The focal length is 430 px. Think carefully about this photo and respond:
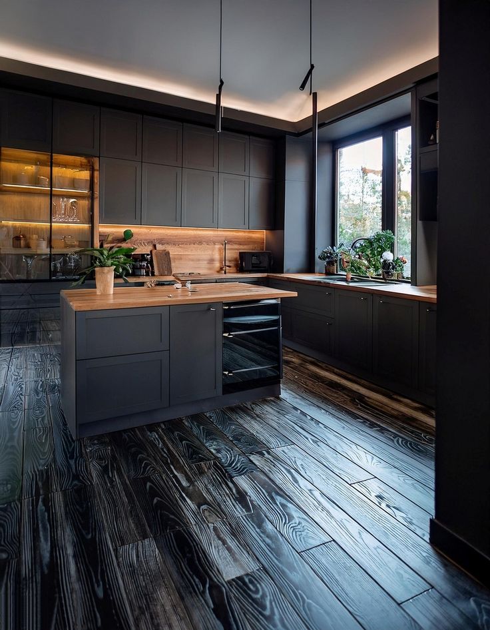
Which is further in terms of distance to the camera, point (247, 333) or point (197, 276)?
point (197, 276)

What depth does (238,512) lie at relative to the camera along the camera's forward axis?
197cm

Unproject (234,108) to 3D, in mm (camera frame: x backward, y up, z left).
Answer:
(-5434, 2597, 130)

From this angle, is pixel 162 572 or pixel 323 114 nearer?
pixel 162 572

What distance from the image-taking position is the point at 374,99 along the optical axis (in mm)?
4492

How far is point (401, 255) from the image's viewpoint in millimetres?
4934

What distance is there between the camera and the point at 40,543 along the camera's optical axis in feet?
5.68

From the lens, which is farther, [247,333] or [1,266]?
[1,266]

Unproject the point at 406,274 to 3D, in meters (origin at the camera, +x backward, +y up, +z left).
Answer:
(-4.85, 0.45, -1.82)

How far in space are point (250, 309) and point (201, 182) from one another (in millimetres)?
2908

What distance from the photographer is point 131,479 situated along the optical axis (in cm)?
224

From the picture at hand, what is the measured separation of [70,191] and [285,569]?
4.43 m

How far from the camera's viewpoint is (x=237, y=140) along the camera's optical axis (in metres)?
5.82

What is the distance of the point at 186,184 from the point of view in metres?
5.51

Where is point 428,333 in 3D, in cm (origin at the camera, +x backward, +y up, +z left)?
(-332, -15, -141)

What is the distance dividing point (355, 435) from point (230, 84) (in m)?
3.97

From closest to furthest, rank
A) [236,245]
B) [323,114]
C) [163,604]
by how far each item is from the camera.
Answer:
[163,604] < [323,114] < [236,245]

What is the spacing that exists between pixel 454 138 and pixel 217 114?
195cm

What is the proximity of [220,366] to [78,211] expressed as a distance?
2.78 m

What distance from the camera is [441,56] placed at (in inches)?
65.1

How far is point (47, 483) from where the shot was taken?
2195 millimetres

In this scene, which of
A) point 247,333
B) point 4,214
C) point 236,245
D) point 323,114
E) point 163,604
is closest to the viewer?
point 163,604

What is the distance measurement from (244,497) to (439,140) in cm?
179
